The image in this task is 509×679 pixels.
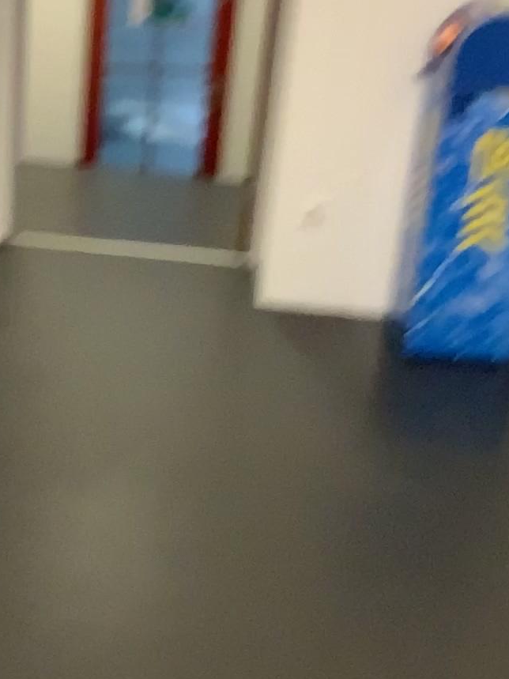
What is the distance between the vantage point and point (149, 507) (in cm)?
301

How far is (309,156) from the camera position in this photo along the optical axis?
169 inches

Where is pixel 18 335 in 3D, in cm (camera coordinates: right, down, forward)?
(-74, -1, 398)

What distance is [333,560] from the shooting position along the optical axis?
2.90m

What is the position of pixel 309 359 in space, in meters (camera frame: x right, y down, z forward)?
(0.17, 0.06, 4.07)

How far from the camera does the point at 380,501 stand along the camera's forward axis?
10.5ft

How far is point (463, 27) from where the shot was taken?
3806mm

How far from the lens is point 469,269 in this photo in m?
4.01

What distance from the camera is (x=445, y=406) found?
12.5 ft

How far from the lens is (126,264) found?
474 centimetres

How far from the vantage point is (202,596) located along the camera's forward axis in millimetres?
2684
